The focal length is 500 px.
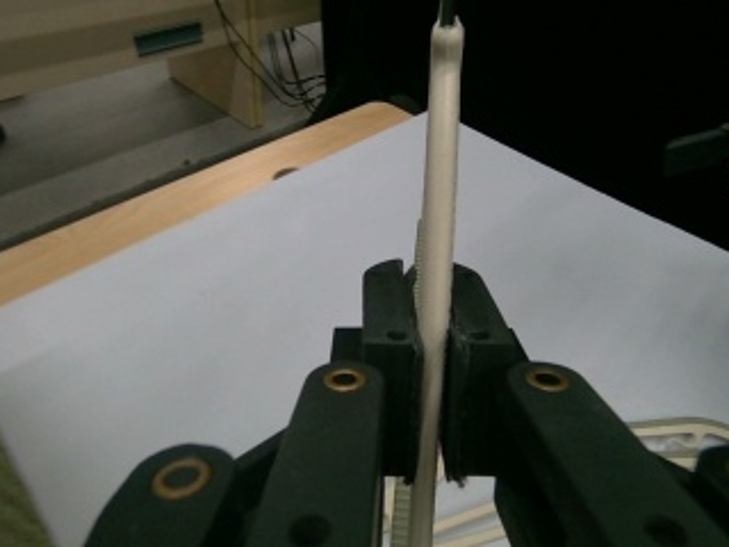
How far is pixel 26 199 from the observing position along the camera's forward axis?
1.431 m

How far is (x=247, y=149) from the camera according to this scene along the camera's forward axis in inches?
67.01

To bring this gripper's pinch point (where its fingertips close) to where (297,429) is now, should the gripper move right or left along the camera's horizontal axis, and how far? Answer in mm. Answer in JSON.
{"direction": "left", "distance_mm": 19}

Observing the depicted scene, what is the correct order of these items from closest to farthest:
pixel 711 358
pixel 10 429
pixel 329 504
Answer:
1. pixel 329 504
2. pixel 10 429
3. pixel 711 358

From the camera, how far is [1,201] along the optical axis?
1412mm

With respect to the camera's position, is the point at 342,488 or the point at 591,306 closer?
the point at 342,488

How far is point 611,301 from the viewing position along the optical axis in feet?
1.523

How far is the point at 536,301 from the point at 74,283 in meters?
0.417

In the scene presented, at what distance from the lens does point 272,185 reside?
21.85 inches

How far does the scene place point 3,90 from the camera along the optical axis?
1215 mm

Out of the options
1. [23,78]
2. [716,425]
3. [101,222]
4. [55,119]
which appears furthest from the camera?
[55,119]

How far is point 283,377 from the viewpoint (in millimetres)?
383

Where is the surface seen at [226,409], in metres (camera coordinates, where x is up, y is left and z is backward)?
(-0.099, 0.100, -0.359)

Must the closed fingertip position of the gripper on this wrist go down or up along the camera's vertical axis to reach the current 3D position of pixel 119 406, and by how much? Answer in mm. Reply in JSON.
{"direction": "down", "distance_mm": 88}

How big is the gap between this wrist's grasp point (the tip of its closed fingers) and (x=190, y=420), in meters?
0.290

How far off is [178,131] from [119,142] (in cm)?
19.8

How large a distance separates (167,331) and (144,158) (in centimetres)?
140.0

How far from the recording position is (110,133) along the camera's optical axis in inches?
67.25

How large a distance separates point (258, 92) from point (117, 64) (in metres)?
0.479

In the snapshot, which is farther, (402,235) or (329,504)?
(402,235)

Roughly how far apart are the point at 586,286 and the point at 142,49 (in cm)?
140.3

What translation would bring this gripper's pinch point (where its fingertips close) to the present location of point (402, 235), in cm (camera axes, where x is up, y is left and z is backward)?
(4.6, -2.9, -39.8)

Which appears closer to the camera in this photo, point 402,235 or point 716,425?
point 716,425

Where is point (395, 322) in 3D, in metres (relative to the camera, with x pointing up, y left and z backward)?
(-0.008, -0.005, -0.084)

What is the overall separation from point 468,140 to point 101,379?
51.4 centimetres

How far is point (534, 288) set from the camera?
471 mm

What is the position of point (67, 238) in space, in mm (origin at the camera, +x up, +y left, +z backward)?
(36, 300, -499)
